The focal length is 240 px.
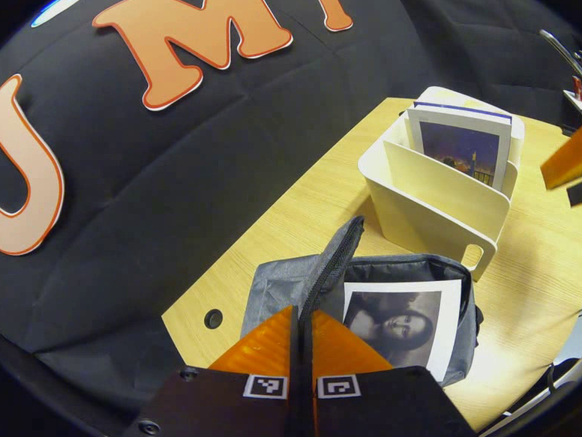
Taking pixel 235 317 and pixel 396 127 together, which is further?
pixel 235 317

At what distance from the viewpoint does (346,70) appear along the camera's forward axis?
0.610 m

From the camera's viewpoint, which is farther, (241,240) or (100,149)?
(241,240)

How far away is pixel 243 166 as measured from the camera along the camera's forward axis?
1.733 feet

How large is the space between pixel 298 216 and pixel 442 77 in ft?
2.811

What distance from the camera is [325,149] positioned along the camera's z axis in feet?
2.355

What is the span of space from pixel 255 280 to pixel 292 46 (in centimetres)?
62.7

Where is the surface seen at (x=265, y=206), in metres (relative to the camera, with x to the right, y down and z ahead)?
(-0.068, -0.038, 0.645)

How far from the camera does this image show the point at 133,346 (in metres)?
0.485

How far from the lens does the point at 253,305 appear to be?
439 millimetres

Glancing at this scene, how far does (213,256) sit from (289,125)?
0.428 metres

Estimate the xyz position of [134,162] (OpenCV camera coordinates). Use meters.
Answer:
(-0.275, -0.109, 0.345)

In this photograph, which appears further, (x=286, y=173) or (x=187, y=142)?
(x=286, y=173)

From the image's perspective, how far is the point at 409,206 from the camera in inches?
12.33

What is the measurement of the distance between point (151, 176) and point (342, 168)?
49.1 centimetres

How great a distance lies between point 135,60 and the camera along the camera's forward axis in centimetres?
24.3

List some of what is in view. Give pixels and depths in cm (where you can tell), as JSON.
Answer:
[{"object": "cream bookshelf", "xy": [439, 197], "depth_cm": 38.2}, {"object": "wooden table", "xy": [536, 275]}, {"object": "grey schoolbag", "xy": [461, 290]}]

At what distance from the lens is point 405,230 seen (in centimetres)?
37.6
